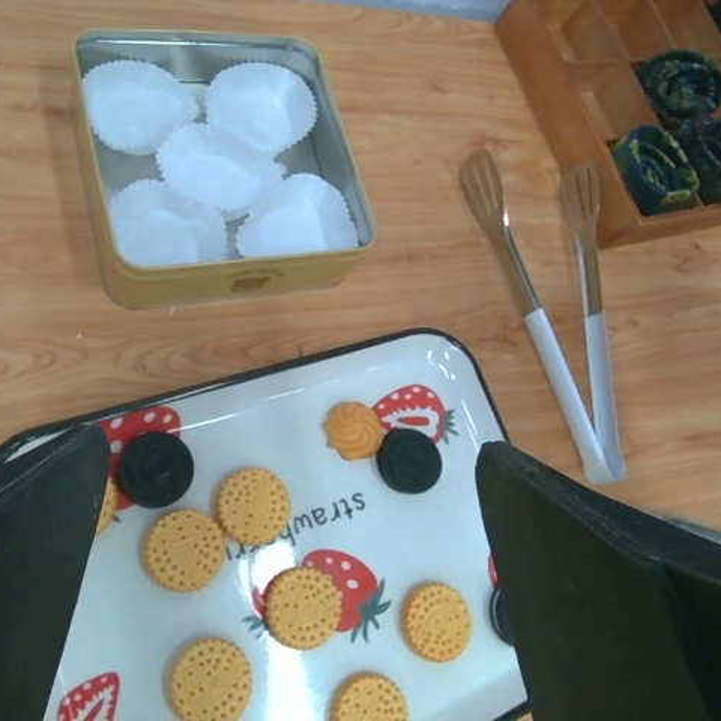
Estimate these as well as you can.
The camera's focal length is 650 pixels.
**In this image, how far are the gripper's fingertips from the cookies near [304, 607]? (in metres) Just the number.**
0.278

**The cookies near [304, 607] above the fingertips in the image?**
no

